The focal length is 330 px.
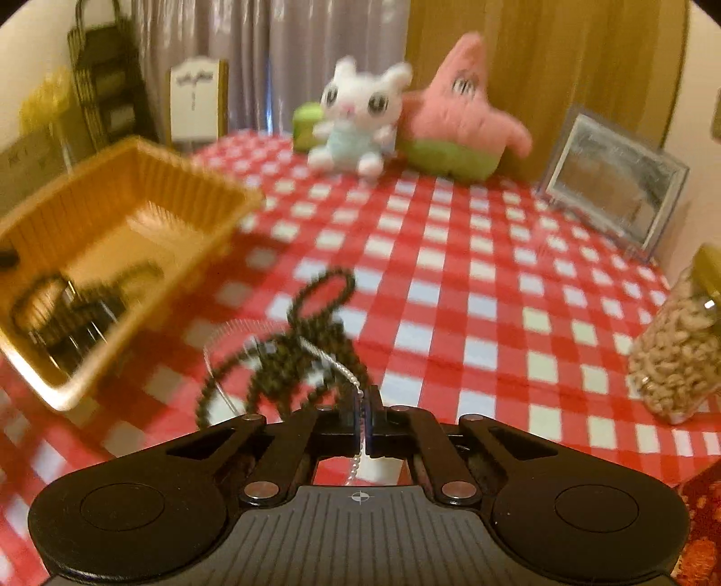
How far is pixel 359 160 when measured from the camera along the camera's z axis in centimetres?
45.1

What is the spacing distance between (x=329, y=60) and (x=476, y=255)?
4.387 ft

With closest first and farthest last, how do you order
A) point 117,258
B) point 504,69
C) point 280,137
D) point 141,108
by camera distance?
point 117,258 → point 504,69 → point 280,137 → point 141,108

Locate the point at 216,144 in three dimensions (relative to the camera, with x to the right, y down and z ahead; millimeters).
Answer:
(-292, -339, 580)

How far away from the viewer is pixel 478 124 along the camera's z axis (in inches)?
16.14

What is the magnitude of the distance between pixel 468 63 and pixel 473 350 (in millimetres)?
436

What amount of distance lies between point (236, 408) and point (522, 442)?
0.607 ft

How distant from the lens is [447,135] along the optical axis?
424mm

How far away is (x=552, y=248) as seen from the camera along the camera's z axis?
0.376 m

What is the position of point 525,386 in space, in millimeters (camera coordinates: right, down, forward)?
(125, 56, 229)

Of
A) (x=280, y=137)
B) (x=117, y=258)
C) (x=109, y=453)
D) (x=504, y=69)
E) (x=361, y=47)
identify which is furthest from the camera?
(x=361, y=47)

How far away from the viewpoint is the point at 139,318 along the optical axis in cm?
19.1

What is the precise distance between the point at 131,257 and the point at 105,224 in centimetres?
6.6

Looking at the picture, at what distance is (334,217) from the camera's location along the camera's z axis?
38.7 cm

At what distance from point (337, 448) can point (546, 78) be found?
0.617 metres

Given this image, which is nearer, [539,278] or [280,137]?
[539,278]

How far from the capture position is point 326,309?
0.890ft

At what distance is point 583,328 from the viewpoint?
27.5cm

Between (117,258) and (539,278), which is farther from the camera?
(539,278)

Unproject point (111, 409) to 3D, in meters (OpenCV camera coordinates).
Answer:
(-0.183, 0.072, 0.191)

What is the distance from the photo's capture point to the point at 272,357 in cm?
23.4

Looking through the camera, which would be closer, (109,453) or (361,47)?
(109,453)

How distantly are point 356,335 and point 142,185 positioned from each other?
0.314 metres
